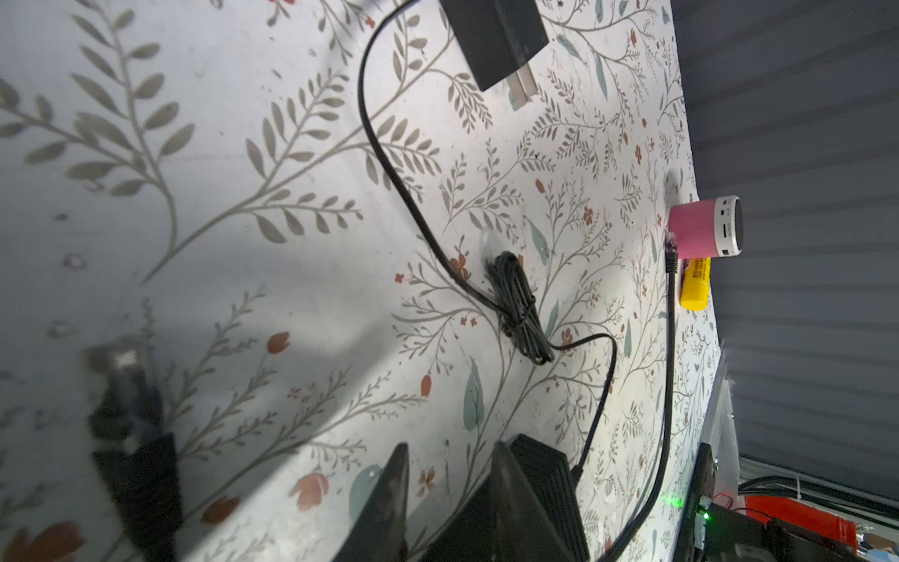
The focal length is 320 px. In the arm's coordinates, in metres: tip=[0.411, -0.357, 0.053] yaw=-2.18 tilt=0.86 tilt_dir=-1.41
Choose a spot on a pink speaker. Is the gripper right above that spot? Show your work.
Pink speaker: pixel (703, 223)
Spot straight below the gripper: (385, 429)
Offset right in the picture ≈ 0.364 m
Offset up in the picture ≈ 0.132 m
Picture right, in the arm's axes = (cos(yaw), sin(yaw)) = (cos(-2.18), sin(-2.18)) = (-0.572, -0.820)
Picture up, in the arm's axes = (-sin(yaw), cos(yaw)) = (0.820, -0.572)
Move = offset right × picture right + offset up × picture up = 0.364 × (-0.572, -0.820) + 0.132 × (0.820, -0.572) = (-0.100, -0.374) m
Target = tip + move = (0.411, -0.357) + (-0.100, -0.374) = (0.311, -0.731) m
Length of the move = √((-0.100)² + (-0.374)²) = 0.387 m
Lined up (within 0.02 m)? 0.387 ≥ 0.02, so no
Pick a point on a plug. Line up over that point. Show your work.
Plug: pixel (501, 33)
Spot straight below the gripper: (385, 429)
Offset right in the picture ≈ 0.040 m
Offset up in the picture ≈ 0.158 m
Picture right, in the arm's axes = (cos(yaw), sin(yaw)) = (cos(-2.18), sin(-2.18)) = (-0.572, -0.820)
Picture up, in the arm's axes = (-sin(yaw), cos(yaw)) = (0.820, -0.572)
Move = offset right × picture right + offset up × picture up = 0.040 × (-0.572, -0.820) + 0.158 × (0.820, -0.572) = (0.107, -0.123) m
Target = tip + move = (0.411, -0.357) + (0.107, -0.123) = (0.518, -0.480) m
Length of the move = √(0.107² + (-0.123)²) = 0.163 m
Already lined up (within 0.02 m)? 0.163 ≥ 0.02, so no
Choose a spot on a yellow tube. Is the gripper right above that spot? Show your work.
Yellow tube: pixel (694, 291)
Spot straight below the gripper: (385, 429)
Offset right in the picture ≈ 0.405 m
Offset up in the picture ≈ 0.066 m
Picture right, in the arm's axes = (cos(yaw), sin(yaw)) = (cos(-2.18), sin(-2.18)) = (-0.572, -0.820)
Picture up, in the arm's axes = (-sin(yaw), cos(yaw)) = (0.820, -0.572)
Move = offset right × picture right + offset up × picture up = 0.405 × (-0.572, -0.820) + 0.066 × (0.820, -0.572) = (-0.178, -0.370) m
Target = tip + move = (0.411, -0.357) + (-0.178, -0.370) = (0.233, -0.727) m
Length of the move = √((-0.178)² + (-0.370)²) = 0.411 m
Lined up (within 0.02 m)? 0.411 ≥ 0.02, so no
